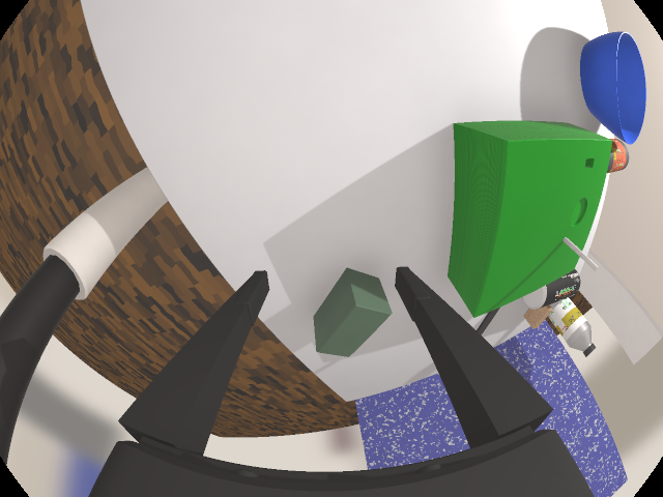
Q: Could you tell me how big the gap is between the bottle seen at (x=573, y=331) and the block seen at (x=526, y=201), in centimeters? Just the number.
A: 23.7
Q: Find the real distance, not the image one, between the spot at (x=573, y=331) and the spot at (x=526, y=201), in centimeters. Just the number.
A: 42.7
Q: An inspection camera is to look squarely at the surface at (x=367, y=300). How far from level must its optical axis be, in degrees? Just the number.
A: 0
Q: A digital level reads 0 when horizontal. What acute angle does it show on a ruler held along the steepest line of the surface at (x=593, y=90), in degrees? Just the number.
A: 69
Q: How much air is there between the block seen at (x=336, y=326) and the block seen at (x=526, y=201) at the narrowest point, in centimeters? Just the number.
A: 8.1
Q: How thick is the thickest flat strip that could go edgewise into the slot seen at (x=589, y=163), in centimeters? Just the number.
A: 1.0
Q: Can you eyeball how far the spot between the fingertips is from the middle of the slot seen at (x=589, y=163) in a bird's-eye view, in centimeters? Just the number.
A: 24.6
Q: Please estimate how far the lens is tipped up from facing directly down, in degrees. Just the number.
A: 35
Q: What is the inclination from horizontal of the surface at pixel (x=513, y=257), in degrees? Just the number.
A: 0
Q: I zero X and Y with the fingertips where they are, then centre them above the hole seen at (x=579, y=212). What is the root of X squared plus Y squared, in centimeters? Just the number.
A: 24.6
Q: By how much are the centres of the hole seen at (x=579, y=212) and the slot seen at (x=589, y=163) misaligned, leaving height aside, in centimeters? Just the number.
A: 5.1
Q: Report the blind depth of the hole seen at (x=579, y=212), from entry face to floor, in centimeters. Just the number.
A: 0.3
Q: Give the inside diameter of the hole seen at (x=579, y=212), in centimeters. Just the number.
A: 3.2
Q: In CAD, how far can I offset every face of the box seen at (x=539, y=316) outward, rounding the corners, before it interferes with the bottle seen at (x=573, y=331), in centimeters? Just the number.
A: 7.6
